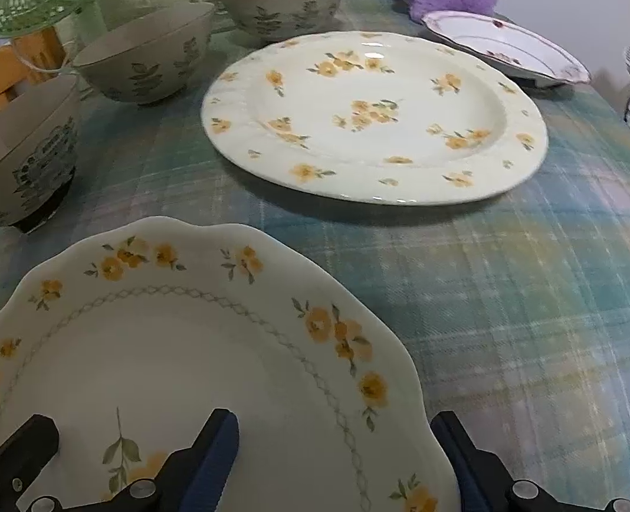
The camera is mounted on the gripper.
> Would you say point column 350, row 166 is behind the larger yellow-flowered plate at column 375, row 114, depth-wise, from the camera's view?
No
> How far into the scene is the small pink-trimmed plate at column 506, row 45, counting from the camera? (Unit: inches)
12.9 inches
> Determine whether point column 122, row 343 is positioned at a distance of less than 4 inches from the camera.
No
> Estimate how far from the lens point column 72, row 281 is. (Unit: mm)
133 millimetres
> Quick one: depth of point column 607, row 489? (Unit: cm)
9.1 centimetres
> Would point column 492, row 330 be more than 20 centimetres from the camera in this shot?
No
